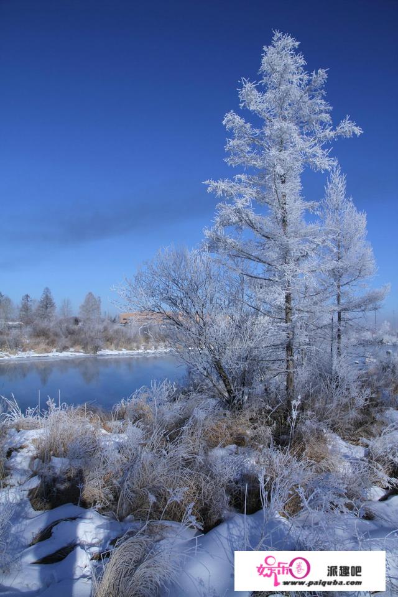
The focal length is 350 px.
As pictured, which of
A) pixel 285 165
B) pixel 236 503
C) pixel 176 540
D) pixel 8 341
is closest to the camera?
pixel 176 540

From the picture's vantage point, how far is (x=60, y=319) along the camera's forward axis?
4222cm

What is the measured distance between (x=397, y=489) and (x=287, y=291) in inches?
120

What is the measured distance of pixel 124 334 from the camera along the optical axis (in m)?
33.7

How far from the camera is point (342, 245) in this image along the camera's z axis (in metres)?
10.7

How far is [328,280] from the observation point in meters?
9.55

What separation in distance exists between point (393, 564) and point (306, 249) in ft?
14.0

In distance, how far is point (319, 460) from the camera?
4613 millimetres

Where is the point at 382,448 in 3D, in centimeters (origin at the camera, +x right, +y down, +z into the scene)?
(257, 210, 489)

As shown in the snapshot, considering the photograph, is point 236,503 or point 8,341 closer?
point 236,503

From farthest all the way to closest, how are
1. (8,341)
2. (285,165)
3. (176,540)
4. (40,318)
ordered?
(40,318) → (8,341) → (285,165) → (176,540)

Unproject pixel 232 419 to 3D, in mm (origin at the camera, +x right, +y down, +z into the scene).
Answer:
(597, 2171, 6270)

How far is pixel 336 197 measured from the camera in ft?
36.6

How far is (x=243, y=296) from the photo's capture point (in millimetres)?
7211

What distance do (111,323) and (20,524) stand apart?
3753 cm

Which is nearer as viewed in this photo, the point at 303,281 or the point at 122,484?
the point at 122,484

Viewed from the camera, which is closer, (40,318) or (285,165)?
(285,165)

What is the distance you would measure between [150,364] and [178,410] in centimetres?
1641

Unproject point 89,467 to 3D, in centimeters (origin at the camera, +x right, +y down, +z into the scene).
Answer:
(-134, 208, 428)

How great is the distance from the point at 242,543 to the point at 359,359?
35.3 ft

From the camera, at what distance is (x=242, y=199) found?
19.2 feet

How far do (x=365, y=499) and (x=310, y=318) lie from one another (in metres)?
3.73

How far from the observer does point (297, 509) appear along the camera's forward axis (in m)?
3.65
